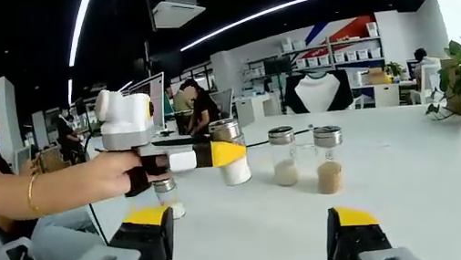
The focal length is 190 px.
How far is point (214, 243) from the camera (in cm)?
25.7
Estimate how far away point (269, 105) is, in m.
4.033
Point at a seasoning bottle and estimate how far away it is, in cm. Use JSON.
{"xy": [225, 130], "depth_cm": 24.5}
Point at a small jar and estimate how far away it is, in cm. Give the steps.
Location: (281, 137)
Endpoints: (272, 158), (295, 154)
Apparent span = √((295 - 272)² + (158 - 154)²) = 23 px
True span ≈ 5.0 cm
Distance from the camera = focal length · true span / apparent span = 190 · 5.0 / 23 = 41.3 cm
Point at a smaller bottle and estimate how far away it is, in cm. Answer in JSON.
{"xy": [166, 188], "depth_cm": 31.5}
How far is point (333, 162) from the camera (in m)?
0.319
